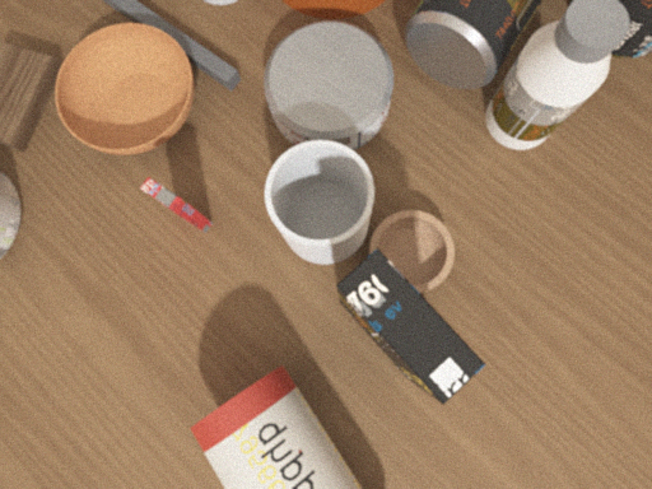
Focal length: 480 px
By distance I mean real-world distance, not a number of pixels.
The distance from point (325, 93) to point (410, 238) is 110 mm.
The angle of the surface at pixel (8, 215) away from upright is 0 degrees.
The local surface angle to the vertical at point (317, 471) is 49 degrees.
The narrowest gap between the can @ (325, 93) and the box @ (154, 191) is 78 mm.
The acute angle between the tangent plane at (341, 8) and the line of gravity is 0 degrees.
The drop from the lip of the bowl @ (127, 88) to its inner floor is 26 mm.
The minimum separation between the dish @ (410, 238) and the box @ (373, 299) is 5 mm.
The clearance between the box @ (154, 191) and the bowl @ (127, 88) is 37 mm.
